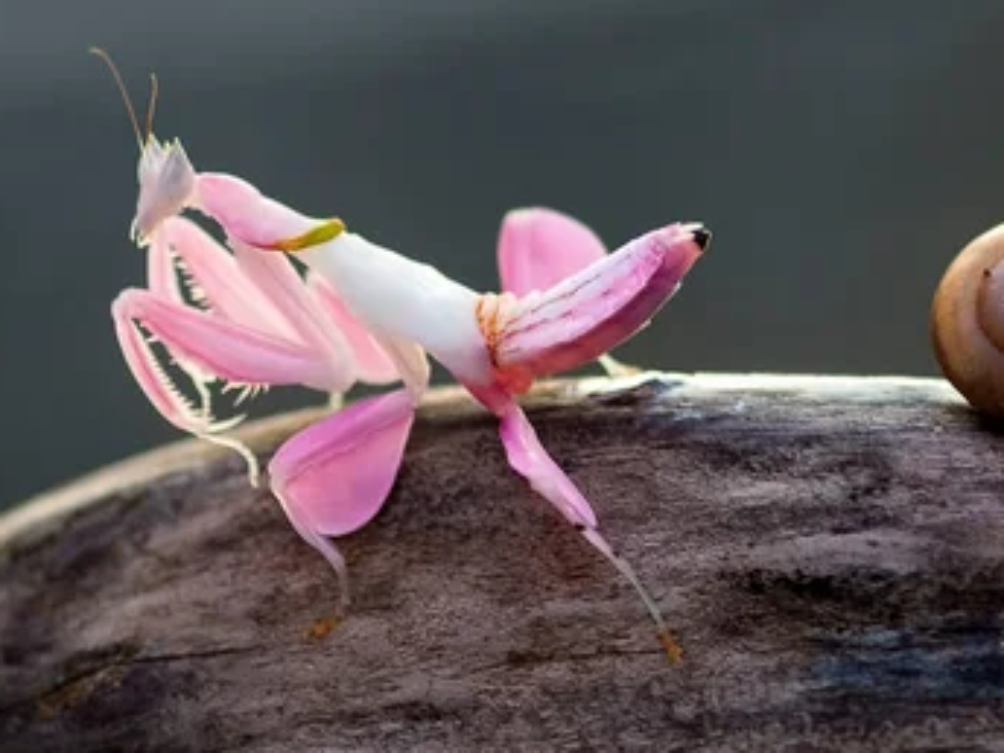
### the orchid mantis seen at <366, 334>, width
Reply in plain English.
I'd estimate 3.0cm.

### The orchid mantis seen at <366, 334> is how far from the camera? Reply in plain English.
It's roughly 16.1cm from the lens.

